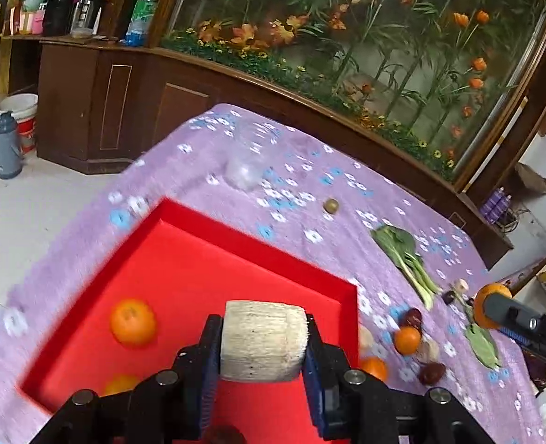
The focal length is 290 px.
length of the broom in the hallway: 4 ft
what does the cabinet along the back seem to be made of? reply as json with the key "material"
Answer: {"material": "wood"}
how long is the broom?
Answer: the broom is 4 ft long, going by the note given.
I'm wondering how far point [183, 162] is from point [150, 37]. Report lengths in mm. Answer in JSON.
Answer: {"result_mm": 1141}
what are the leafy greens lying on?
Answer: they're lying on a table covered with a flowery cloth.
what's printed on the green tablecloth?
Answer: it's actually purple, with flowers on it
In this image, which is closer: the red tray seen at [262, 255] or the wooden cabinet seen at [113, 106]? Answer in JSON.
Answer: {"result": "red tray"}
